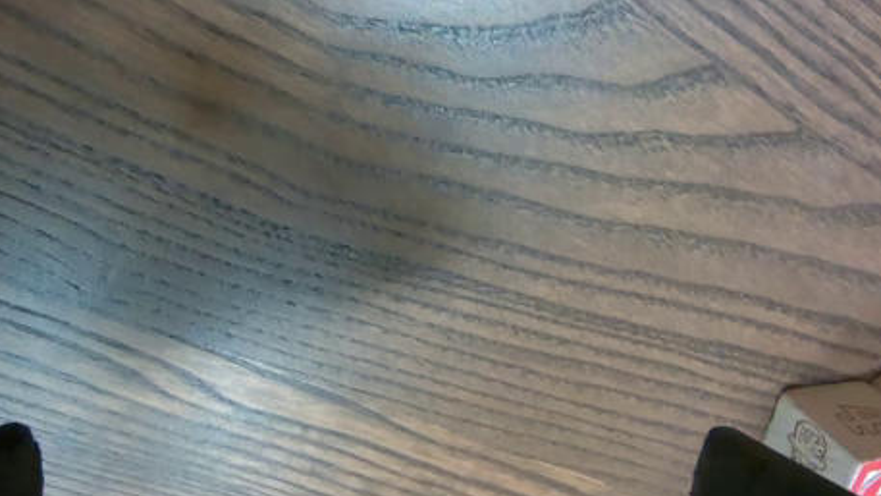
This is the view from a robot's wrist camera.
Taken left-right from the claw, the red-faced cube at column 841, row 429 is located fourteen centimetres right.
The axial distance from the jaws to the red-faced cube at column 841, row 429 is seven centimetres.
